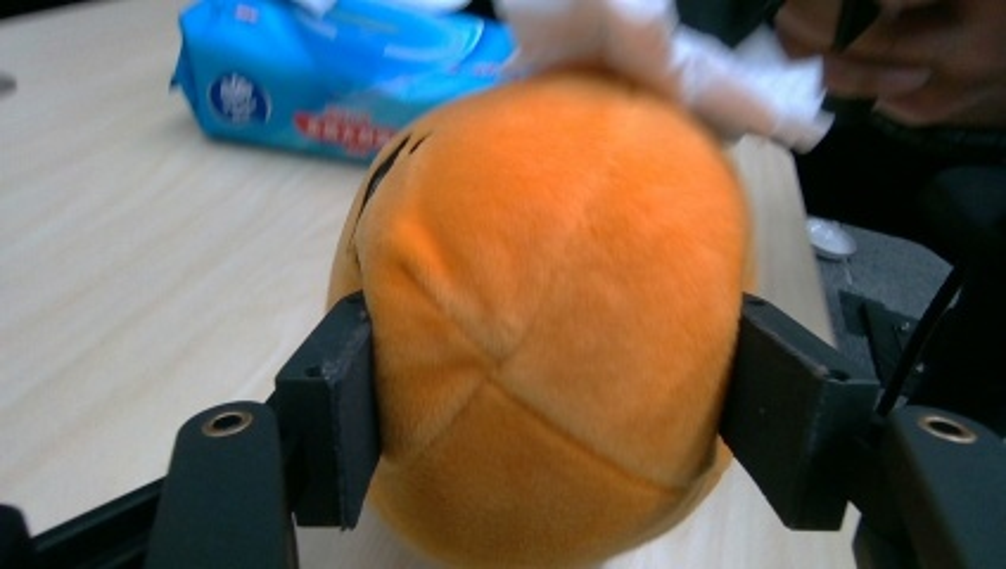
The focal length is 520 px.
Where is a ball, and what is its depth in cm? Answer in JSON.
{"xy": [546, 321], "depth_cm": 7.3}
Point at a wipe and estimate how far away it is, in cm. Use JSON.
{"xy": [677, 55], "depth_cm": 9.7}
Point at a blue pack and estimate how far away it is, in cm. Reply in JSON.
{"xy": [345, 77], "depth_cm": 26.9}
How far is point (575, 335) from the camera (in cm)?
7.3
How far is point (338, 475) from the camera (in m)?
0.069
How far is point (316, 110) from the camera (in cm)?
27.8
